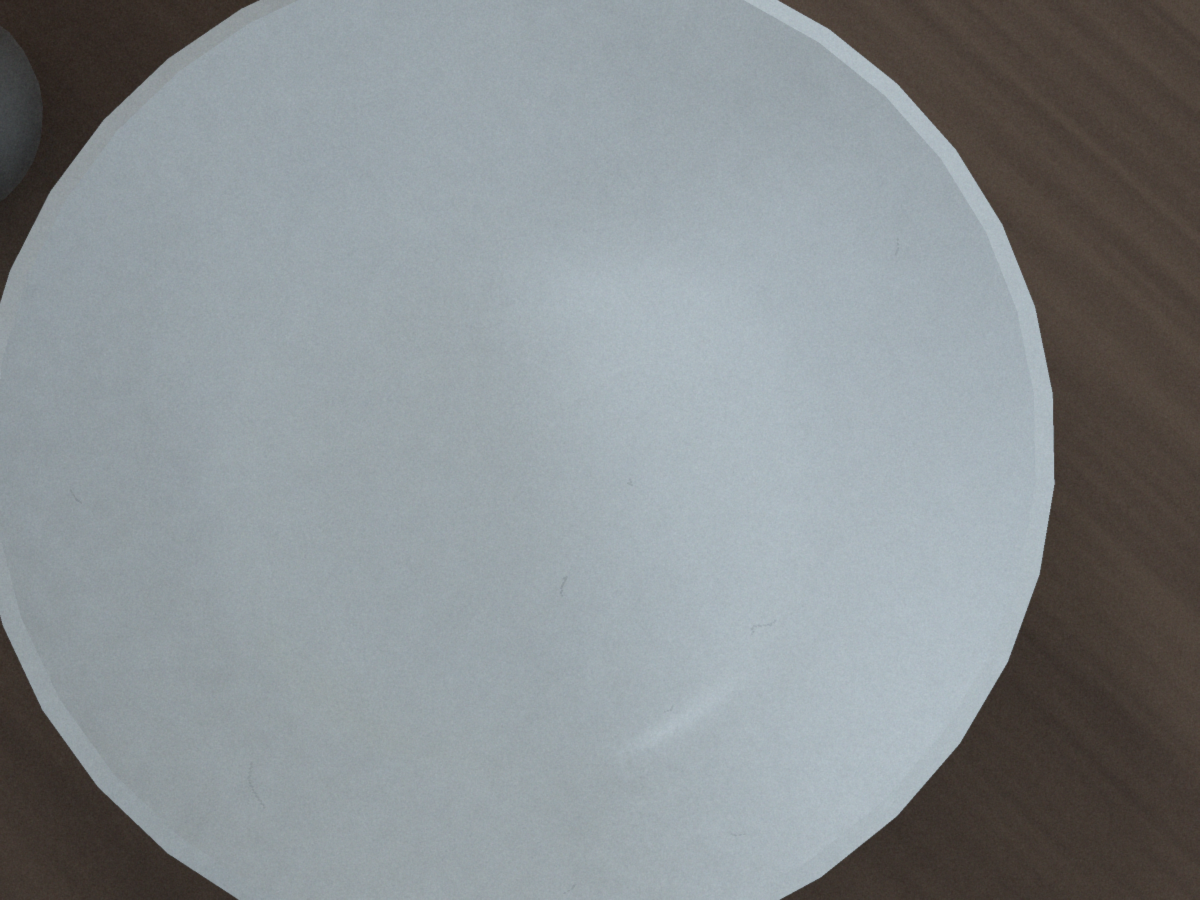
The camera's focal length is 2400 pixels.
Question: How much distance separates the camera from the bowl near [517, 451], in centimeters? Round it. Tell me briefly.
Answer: From the viewpoint of this photo, the bowl near [517, 451] is 42 cm away.

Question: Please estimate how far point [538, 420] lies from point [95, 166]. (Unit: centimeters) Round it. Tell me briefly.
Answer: Point [538, 420] and point [95, 166] sit about 9 cm from each other.

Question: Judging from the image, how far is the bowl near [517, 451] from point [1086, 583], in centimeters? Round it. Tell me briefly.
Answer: Straight-line distance, the bowl near [517, 451] to point [1086, 583]: 10 cm.

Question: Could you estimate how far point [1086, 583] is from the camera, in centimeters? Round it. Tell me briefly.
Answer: Point [1086, 583] lies at roughly 41 cm from the camera.

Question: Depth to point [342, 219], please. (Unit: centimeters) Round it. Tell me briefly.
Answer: From the lens, point [342, 219] is about 42 cm away.

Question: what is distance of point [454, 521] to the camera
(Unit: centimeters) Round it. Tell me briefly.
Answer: The range from the camera to point [454, 521] is 41 cm.

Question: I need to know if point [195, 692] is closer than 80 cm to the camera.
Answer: Yes.

